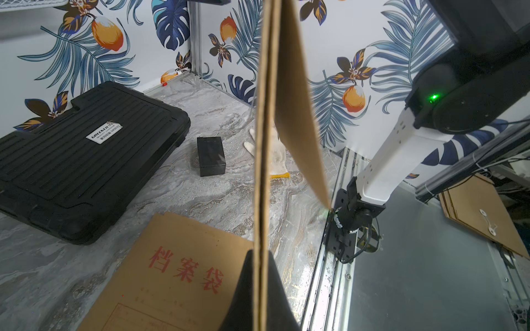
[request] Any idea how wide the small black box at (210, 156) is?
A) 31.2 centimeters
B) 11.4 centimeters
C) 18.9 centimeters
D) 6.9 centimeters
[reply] D)
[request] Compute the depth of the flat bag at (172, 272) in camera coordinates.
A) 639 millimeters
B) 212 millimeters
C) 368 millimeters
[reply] C)
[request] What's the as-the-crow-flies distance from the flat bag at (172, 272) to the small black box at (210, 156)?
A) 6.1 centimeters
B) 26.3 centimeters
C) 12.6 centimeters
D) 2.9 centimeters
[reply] B)
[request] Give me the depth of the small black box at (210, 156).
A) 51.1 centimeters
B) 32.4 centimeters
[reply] A)
